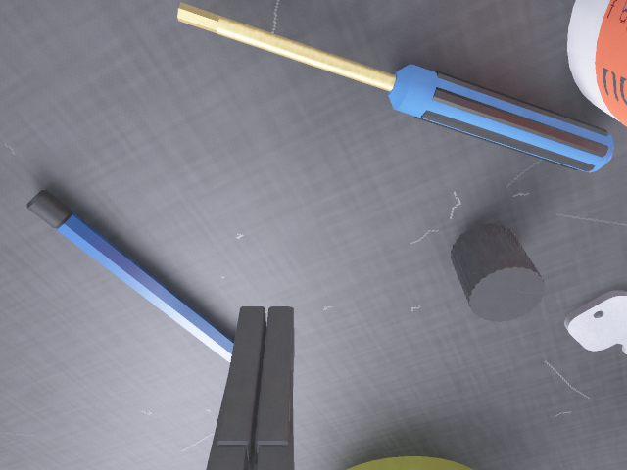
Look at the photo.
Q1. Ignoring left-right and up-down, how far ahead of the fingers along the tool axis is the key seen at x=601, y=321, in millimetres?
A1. Approx. 41 mm.

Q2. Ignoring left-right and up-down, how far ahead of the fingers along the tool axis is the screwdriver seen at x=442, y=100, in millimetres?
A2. Approx. 30 mm.

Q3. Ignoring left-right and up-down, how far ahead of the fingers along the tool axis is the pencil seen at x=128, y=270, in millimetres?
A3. Approx. 38 mm.

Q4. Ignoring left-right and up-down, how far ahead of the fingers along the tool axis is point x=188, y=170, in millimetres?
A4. Approx. 44 mm.

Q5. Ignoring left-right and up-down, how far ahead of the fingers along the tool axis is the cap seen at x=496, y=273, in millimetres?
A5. Approx. 20 mm.

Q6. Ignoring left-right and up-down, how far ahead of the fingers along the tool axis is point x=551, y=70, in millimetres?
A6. Approx. 43 mm.

